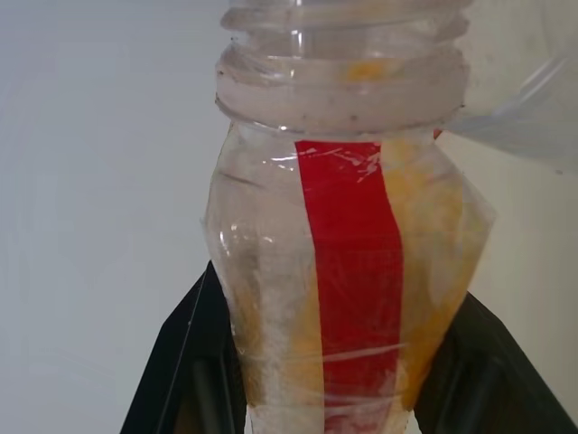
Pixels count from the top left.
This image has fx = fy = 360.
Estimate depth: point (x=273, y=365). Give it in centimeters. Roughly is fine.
Depth: 6 cm.
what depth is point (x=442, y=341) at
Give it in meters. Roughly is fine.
Around 0.06 m.
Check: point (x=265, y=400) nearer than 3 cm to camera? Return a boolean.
false
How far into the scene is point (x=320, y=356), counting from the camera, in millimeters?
It's about 62 mm away.
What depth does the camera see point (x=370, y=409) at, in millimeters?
I'd say 71 mm.
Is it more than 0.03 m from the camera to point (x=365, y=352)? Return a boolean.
true
